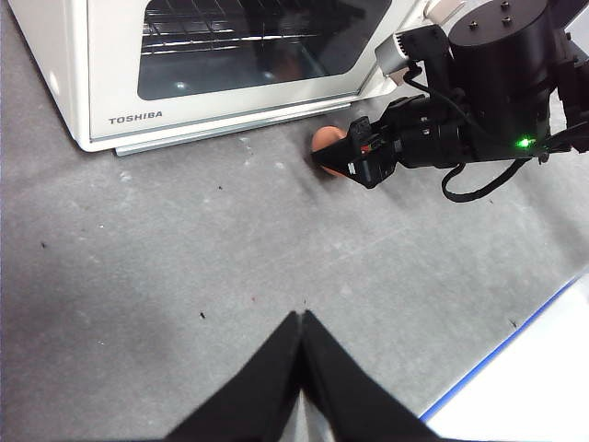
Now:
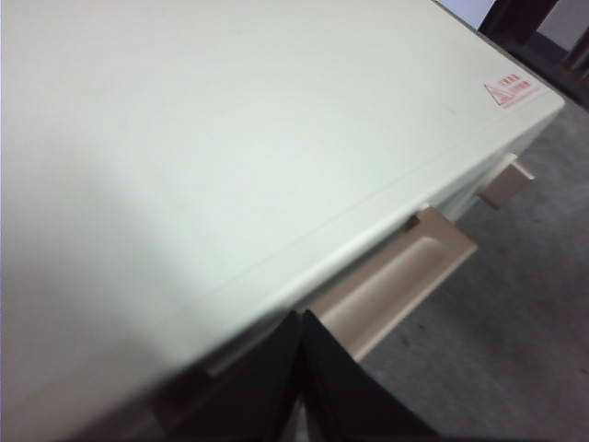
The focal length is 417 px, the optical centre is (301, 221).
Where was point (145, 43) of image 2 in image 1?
out of view
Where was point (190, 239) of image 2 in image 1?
out of view
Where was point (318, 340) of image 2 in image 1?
on the gripper
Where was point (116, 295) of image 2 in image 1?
out of view
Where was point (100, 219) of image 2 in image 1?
out of view
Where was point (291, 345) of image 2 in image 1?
on the gripper
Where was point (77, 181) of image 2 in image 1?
out of view
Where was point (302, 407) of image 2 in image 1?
on the gripper
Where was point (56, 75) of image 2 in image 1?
out of view
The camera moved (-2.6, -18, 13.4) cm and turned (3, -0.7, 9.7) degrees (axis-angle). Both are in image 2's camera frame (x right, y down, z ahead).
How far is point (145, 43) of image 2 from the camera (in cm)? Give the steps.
In image 1: out of view, so can't triangulate
Depth ~ 17.2 cm
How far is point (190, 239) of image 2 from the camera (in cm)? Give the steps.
In image 1: out of view, so can't triangulate
Depth ~ 12.4 cm
